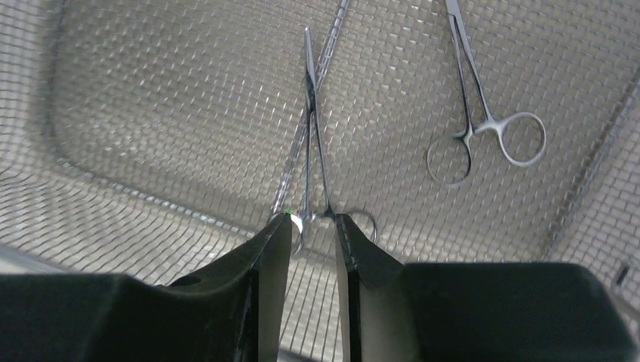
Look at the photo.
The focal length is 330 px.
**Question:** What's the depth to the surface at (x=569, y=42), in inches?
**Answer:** 6.4 inches

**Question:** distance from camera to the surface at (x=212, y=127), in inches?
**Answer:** 7.4 inches

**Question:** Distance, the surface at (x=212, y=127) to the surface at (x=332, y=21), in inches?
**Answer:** 3.5 inches

